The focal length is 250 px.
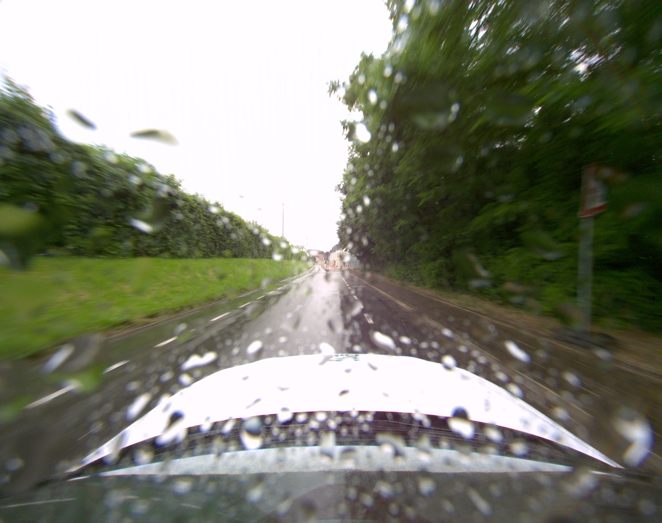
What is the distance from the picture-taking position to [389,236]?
47.5ft

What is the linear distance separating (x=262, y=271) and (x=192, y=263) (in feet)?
28.7

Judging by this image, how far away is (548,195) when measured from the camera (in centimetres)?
577

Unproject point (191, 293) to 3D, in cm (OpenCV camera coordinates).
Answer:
(-526, 122, 903)

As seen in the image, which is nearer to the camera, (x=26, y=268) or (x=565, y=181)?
(x=26, y=268)

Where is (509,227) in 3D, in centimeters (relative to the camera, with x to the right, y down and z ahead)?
(500, -91, 710)

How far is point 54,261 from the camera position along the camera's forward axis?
277 inches

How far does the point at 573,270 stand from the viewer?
17.0 feet

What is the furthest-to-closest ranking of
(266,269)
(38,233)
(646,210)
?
(266,269), (38,233), (646,210)

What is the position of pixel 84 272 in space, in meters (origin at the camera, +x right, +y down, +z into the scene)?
(-6.92, 0.34, 6.83)

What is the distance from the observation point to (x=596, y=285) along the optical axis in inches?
199

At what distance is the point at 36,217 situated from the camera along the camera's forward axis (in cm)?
683

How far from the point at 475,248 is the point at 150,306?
9.85 meters

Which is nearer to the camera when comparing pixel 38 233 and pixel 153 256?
pixel 38 233

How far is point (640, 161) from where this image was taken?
4556 millimetres

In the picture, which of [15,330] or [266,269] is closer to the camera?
[15,330]

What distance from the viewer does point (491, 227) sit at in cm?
706

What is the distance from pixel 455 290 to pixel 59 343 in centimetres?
1134

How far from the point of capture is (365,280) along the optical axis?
19.6 meters

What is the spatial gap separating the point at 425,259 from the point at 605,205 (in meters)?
7.16

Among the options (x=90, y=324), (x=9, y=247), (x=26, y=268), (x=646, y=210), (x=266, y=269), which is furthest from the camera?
(x=266, y=269)

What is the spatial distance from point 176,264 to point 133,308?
490 cm

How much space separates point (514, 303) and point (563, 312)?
54.1 inches
